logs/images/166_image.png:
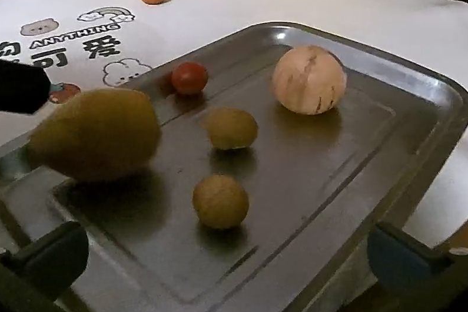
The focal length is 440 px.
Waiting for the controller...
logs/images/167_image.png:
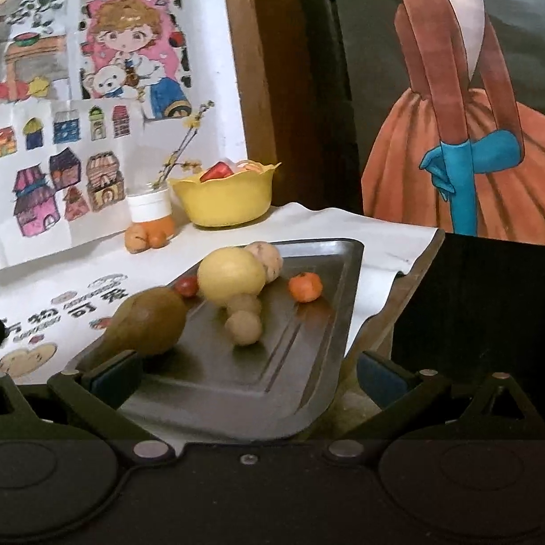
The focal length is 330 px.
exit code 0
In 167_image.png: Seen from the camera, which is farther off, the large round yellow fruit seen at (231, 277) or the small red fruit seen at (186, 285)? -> the small red fruit
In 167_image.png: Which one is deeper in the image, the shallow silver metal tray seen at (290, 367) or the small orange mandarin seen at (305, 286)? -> the small orange mandarin
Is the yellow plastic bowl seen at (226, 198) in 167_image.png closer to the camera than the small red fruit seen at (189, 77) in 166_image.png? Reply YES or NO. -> NO
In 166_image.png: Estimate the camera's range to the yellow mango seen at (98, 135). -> 20.5 centimeters
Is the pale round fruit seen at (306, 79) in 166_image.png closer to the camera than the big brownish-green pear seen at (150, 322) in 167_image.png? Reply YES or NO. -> NO
